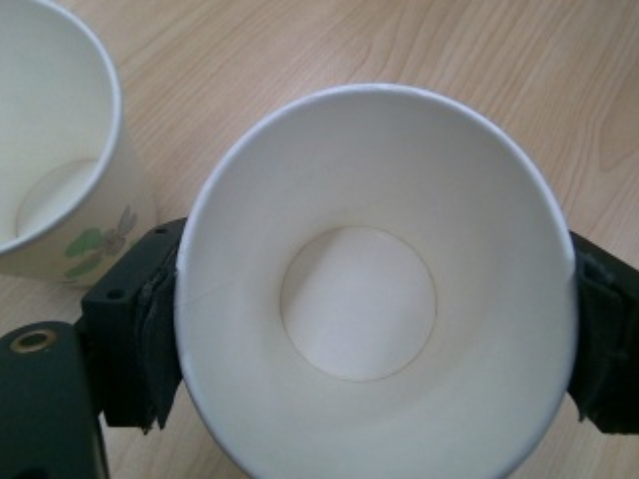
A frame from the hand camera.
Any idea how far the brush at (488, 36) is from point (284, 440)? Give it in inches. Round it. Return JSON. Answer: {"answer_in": null}
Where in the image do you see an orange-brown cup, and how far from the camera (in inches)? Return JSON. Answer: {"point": null, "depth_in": null}
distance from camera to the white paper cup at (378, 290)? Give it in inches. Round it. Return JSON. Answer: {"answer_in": 5}
